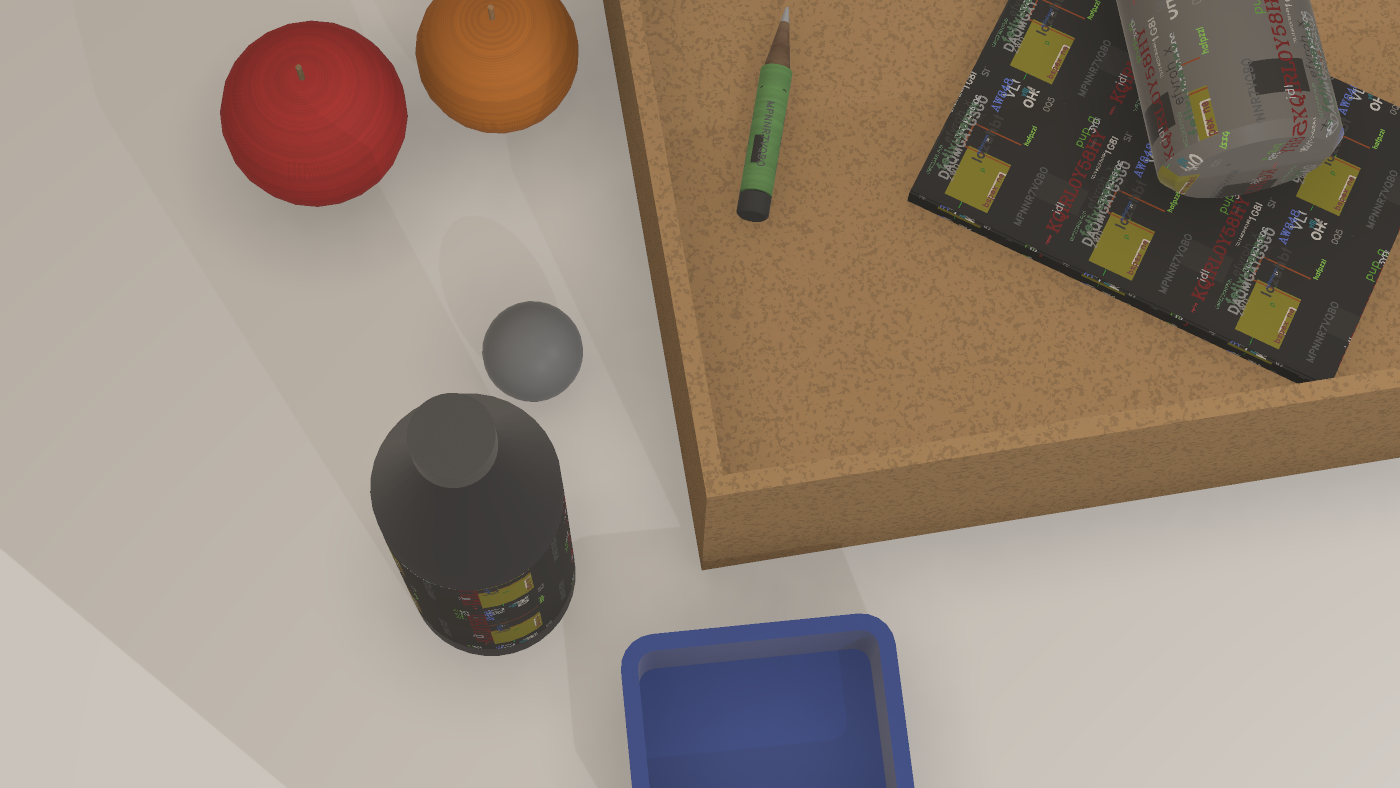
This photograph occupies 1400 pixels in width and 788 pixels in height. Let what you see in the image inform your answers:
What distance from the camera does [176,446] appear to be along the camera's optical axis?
1.01m

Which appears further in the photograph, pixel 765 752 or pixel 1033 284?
pixel 1033 284

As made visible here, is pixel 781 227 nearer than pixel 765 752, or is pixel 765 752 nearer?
pixel 765 752

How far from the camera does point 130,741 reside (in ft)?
3.19

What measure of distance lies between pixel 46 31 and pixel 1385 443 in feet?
2.02

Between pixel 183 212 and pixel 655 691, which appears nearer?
pixel 655 691

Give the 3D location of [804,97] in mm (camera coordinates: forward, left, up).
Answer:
(1060, -47, 133)

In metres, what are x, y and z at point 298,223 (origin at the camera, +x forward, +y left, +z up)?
(1.041, 0.177, 0.075)

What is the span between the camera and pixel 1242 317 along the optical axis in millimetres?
1021

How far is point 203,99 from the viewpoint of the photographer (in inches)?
41.66

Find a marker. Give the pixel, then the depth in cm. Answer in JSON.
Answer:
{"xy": [766, 128], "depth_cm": 103.9}

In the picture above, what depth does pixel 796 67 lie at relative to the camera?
3.491 ft

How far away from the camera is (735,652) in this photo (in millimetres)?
966

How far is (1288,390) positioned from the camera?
89.9 cm

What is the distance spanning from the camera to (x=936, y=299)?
1.03 meters

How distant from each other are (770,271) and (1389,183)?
10.87 inches

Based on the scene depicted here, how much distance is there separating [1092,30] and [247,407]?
41.1 centimetres

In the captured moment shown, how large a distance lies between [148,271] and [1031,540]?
401 millimetres
